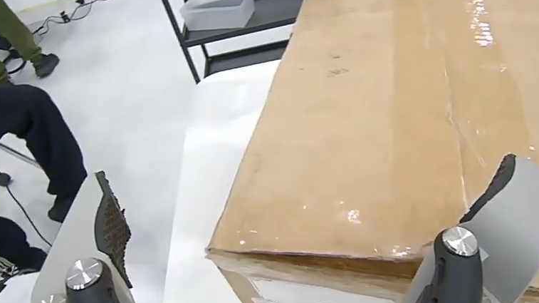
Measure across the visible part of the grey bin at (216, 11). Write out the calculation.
Physical span ~ 28.9 cm
Edges: (181, 15), (254, 6)
Span in pixels = sqrt((254 - 181)**2 + (15 - 6)**2) = 74 px
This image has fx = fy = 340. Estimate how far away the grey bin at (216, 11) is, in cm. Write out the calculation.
Distance from the camera = focal length * physical span / span in pixels = 340 * 28.9 / 74 = 132.8 cm
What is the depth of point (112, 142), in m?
1.554
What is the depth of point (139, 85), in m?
1.839
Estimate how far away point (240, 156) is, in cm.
42.1
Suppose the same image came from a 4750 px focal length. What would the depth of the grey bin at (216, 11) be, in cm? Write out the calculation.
Distance from the camera = focal length * physical span / span in pixels = 4750 * 28.9 / 74 = 1855.1 cm
